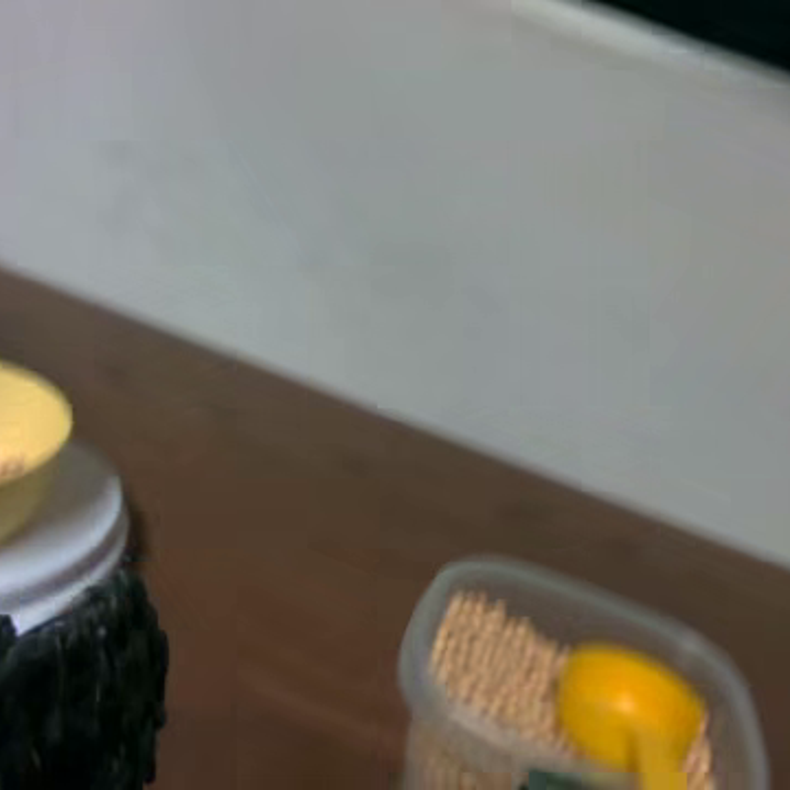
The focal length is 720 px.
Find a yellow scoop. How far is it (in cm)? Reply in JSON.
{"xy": [630, 709], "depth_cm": 30.4}
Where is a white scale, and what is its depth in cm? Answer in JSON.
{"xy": [60, 556], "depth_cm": 31.9}
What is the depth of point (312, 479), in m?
0.515
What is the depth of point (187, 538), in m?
0.413
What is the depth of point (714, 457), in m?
0.649
